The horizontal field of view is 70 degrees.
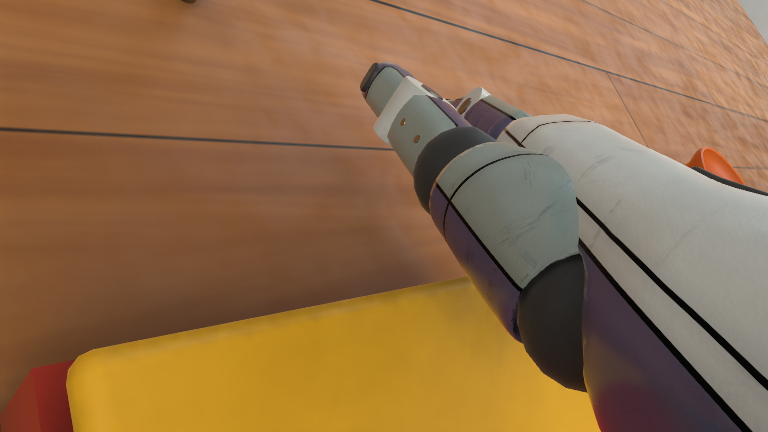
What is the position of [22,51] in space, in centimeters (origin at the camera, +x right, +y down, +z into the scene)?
(-14.3, -6.5, 21.5)

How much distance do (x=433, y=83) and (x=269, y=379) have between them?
12.01 inches

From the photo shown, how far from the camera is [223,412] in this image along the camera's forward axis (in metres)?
0.123

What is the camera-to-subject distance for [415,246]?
0.305 meters

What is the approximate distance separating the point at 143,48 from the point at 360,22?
0.165 metres

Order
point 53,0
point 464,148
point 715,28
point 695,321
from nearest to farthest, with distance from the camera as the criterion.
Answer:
point 695,321 → point 464,148 → point 53,0 → point 715,28

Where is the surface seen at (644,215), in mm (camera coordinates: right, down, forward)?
(35, 0, 74)

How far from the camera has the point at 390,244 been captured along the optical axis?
0.964 feet

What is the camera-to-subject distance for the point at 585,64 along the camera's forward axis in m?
0.628

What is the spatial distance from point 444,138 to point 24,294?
5.91 inches

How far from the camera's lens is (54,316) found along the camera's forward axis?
0.591ft

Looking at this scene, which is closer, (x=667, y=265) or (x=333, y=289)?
(x=667, y=265)

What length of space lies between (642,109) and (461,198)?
67.3 cm

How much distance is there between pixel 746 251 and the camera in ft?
0.198

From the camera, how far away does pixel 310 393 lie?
0.139m

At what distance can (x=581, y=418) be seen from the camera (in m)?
0.202

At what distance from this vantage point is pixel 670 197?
0.075m

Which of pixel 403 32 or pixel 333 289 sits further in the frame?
pixel 403 32

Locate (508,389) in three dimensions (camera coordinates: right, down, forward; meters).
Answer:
(0.042, 0.059, 0.185)

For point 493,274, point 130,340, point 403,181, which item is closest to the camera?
point 493,274

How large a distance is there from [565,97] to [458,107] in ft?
1.336

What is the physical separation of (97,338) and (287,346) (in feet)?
0.280
